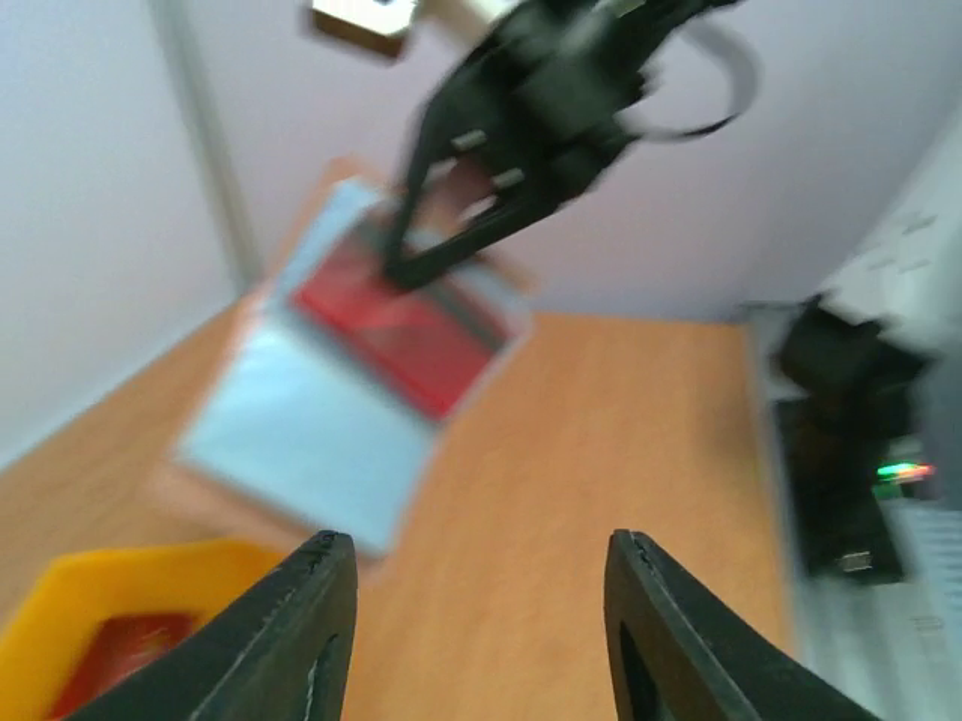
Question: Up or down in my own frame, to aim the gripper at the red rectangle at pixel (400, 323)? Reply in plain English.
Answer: For pointing at the red rectangle at pixel (400, 323), the required vertical shift in the gripper's frame is down.

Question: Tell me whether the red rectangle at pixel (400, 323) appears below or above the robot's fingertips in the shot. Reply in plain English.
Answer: The red rectangle at pixel (400, 323) appears above the robot's fingertips in the shot.

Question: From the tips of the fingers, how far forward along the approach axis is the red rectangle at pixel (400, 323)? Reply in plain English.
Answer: The along-axis distance from the fingertips to the red rectangle at pixel (400, 323) works out to 0.159 meters.

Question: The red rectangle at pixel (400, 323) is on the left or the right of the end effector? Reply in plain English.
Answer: In this image, the red rectangle at pixel (400, 323) sits on the gripper's left.

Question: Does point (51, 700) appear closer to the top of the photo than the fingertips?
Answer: No.

